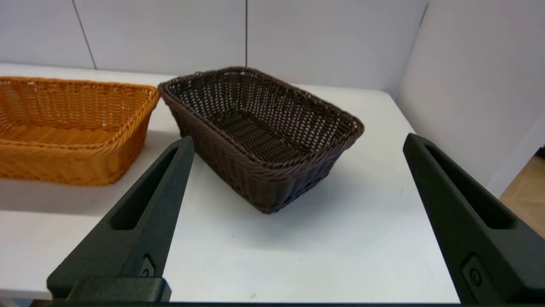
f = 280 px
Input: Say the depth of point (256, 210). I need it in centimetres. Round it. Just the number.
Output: 37
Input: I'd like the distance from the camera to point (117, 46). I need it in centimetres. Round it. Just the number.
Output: 71
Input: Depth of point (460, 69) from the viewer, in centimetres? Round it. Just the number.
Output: 49
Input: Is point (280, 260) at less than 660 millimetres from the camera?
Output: yes
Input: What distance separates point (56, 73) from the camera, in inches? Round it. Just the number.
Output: 28
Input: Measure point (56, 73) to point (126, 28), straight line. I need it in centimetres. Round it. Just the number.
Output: 23
